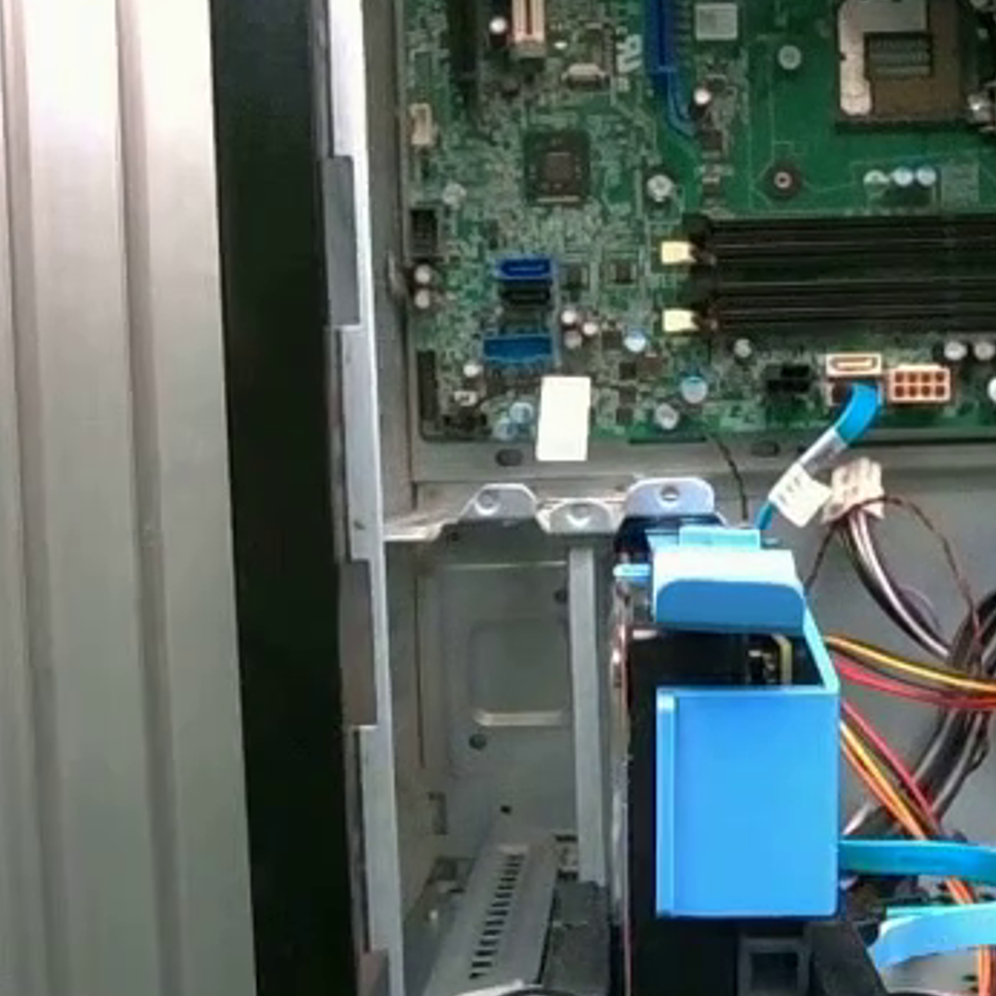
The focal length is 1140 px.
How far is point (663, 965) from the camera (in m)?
0.130
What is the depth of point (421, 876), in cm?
34.6
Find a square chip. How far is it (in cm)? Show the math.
Location: (554, 154)
Edges: (557, 130), (557, 202)
Size in the image = 202 - 130 = 72 px
Real size ≈ 2.3 cm
Depth = focal length · real size / size in the image = 1140 · 2.3 / 72 = 36.4 cm
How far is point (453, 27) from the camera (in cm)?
35.6
